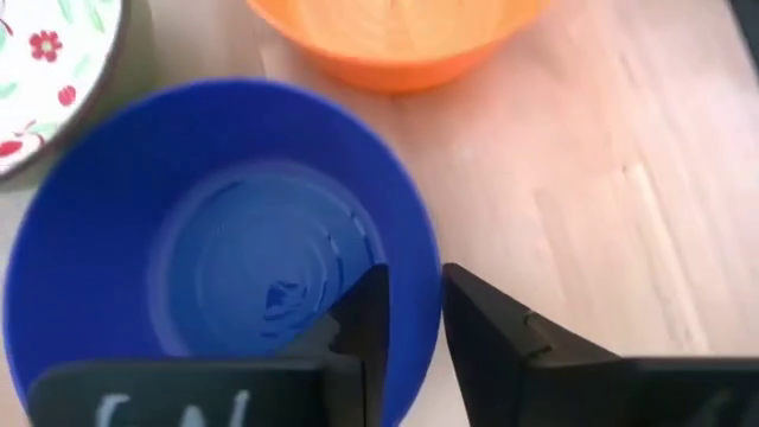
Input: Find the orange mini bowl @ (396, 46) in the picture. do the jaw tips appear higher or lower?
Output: lower
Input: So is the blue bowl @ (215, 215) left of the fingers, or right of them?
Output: left
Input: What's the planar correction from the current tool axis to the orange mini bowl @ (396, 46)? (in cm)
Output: left by 0.5 centimeters, then up by 6.8 centimeters
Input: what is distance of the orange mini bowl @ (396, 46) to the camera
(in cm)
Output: 16.1 centimeters
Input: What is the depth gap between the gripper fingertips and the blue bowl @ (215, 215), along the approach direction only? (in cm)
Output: 3.3 centimeters
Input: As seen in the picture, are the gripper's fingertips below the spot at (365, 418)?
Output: no
